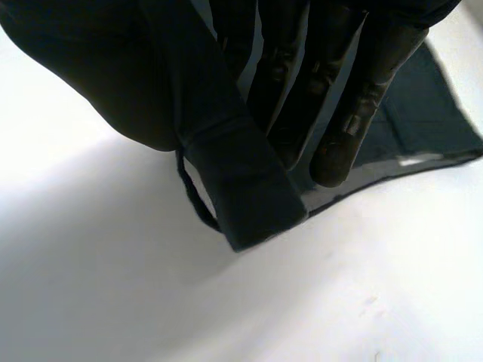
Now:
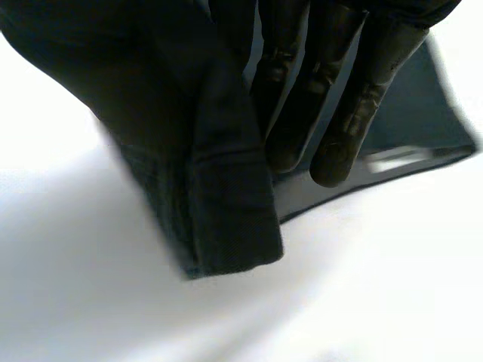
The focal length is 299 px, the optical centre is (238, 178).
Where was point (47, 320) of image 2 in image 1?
out of view
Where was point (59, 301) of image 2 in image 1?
out of view
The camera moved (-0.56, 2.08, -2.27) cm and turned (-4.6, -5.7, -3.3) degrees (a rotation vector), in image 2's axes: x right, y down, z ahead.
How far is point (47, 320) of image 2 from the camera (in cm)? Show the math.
Same point in image 1: out of view, so can't triangulate
Estimated depth ≈ 17.9 cm
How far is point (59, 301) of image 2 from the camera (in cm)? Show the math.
Same point in image 1: out of view, so can't triangulate
Estimated depth ≈ 18.2 cm
